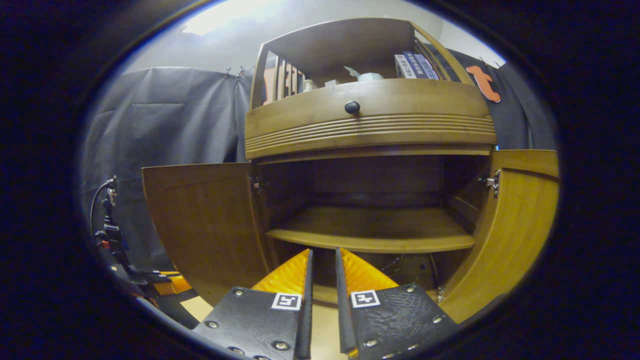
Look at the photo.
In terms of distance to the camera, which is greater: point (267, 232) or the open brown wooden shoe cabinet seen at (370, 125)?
Point (267, 232).
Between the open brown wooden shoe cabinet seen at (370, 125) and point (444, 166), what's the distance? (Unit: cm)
It comes to 46.4 cm.
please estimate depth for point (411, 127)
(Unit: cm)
Looks like 21.7 cm.
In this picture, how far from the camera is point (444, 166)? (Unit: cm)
48.8 cm from the camera.
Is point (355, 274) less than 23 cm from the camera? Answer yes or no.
Yes.
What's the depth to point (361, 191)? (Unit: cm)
64.7 cm, roughly.
